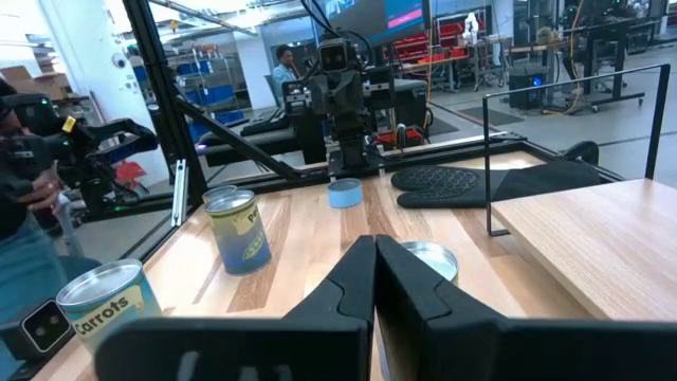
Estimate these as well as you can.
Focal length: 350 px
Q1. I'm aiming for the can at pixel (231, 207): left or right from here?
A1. The answer is left.

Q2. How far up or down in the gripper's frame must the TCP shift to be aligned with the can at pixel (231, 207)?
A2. Shift 117mm down.

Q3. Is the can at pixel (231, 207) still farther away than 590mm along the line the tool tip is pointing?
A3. No

